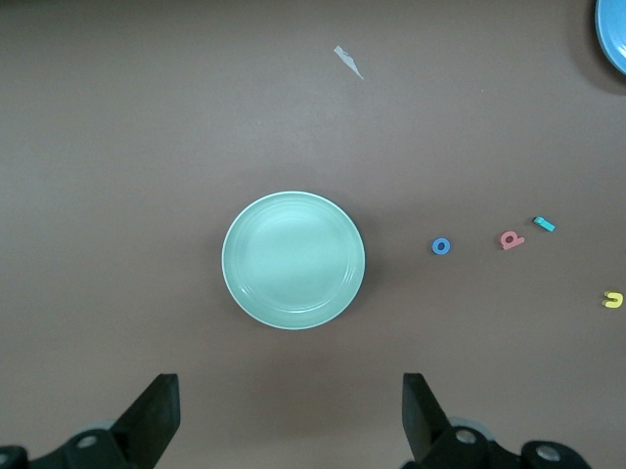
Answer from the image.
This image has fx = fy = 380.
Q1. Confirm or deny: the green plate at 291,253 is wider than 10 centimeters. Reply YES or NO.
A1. YES

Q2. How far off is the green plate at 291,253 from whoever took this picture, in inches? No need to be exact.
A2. It's 21 inches away.

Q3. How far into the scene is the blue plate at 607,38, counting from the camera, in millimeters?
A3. 483 millimeters, roughly.

